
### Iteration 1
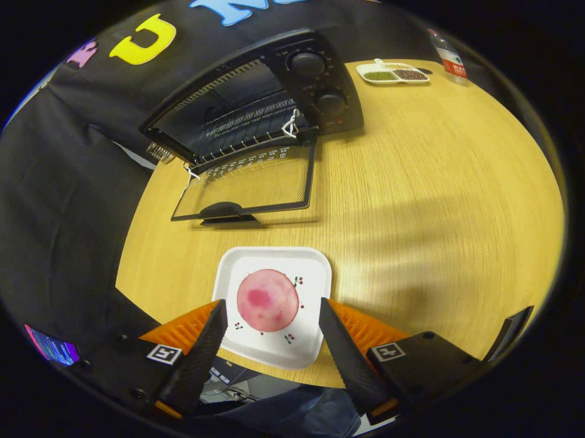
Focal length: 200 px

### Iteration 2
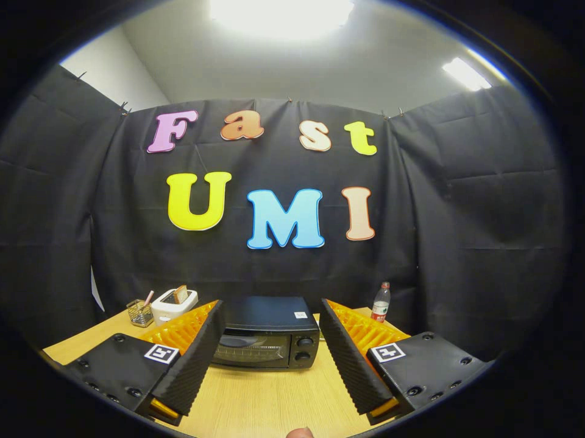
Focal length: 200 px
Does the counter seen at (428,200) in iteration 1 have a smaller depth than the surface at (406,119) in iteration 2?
Yes
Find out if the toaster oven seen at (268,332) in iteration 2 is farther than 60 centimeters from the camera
No
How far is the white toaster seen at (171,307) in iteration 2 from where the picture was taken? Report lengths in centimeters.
44.8
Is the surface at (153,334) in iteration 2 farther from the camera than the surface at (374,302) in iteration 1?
No
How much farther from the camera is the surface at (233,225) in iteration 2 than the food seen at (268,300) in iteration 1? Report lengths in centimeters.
68.1
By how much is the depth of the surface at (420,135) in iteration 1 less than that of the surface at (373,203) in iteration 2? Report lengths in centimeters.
83.3
